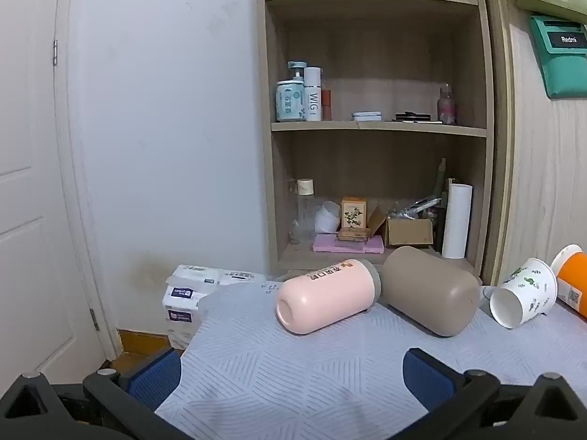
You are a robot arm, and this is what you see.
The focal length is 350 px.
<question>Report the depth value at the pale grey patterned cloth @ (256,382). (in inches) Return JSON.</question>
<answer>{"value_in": 11.8}</answer>
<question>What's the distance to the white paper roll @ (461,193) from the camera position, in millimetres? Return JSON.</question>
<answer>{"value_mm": 708}</answer>
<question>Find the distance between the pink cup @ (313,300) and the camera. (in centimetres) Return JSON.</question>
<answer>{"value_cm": 34.8}</answer>
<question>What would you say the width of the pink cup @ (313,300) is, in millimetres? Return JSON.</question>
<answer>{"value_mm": 58}</answer>
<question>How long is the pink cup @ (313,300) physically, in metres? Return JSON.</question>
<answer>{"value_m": 0.122}</answer>
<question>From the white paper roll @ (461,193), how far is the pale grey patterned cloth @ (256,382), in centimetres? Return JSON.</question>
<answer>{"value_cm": 64.7}</answer>
